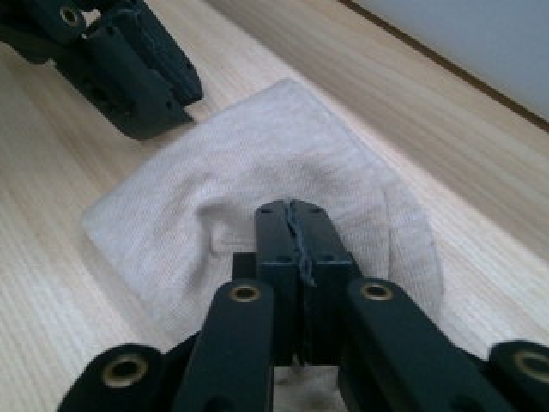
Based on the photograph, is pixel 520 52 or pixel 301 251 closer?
pixel 301 251

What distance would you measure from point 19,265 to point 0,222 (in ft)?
0.065

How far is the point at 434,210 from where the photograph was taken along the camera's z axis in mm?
129

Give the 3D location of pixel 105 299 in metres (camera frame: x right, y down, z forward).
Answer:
(-0.054, 0.030, 0.116)

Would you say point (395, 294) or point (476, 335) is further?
point (476, 335)

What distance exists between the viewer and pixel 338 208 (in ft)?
0.317

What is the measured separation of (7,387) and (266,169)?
0.099 m

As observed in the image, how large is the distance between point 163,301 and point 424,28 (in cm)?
14.2

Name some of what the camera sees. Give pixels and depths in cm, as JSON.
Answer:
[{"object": "cloth", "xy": [270, 155], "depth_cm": 10.1}]

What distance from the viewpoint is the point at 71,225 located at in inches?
5.00

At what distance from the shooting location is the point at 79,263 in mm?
121

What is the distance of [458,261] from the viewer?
0.396ft

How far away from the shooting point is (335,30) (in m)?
0.168

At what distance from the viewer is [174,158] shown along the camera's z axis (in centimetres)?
10.1

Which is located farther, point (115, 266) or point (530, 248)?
point (530, 248)

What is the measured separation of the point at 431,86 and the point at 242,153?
0.094 m

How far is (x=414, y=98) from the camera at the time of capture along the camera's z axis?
0.150m

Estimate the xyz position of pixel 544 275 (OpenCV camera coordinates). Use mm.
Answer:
(83, 21, 119)
